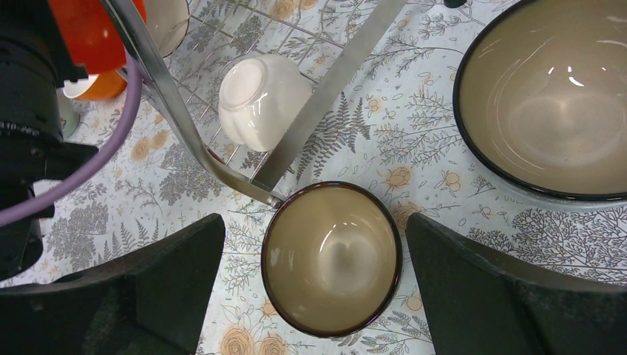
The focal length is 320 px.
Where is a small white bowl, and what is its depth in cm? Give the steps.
Position in the image: (264, 88)
Opposite edges: (232, 139), (286, 58)
Size in pixels = √((286 − 232)² + (139 − 58)²) = 97 px
Real size ≈ 9.0 cm
Depth = focal length × real size ÷ size in pixels = 320 × 9.0 ÷ 97 = 29.7 cm
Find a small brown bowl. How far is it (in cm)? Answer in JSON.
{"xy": [332, 251], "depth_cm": 28.6}
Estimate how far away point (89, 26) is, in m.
0.328
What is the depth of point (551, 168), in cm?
19.8
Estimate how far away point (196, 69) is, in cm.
47.2
